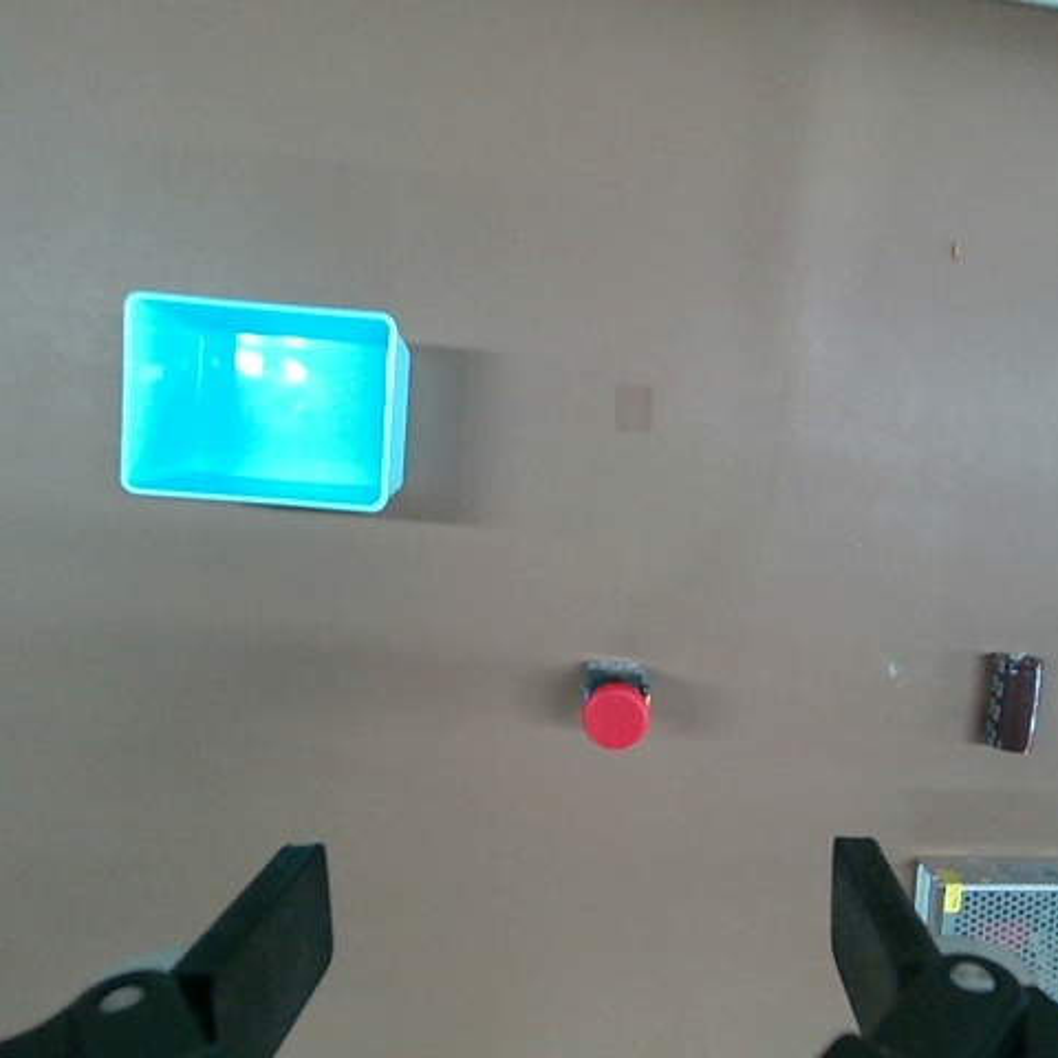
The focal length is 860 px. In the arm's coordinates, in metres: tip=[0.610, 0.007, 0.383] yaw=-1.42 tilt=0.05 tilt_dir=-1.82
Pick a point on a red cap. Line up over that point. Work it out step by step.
Red cap: pixel (616, 710)
Going straight down, the gripper lands at: (596, 570)
Gap right in the picture ≈ 0.010 m
Gap up in the picture ≈ -0.070 m
Picture right, in the arm's axes = (cos(yaw), sin(yaw)) = (cos(-1.42), sin(-1.42)) = (0.150, -0.989)
Picture up, in the arm's axes = (-sin(yaw), cos(yaw)) = (0.989, 0.150)
Move = gap right × picture right + gap up × picture up = 0.010 × (0.150, -0.989) + (-0.070) × (0.989, 0.150) = (-0.068, -0.020) m
Goal = tip + move = (0.610, 0.007) + (-0.068, -0.020) = (0.542, -0.013) m
Distance to move = √((-0.068)² + (-0.020)²) = 0.071 m
Lined up before the move (within 0.02 m)? 0.071 ≥ 0.02, so no
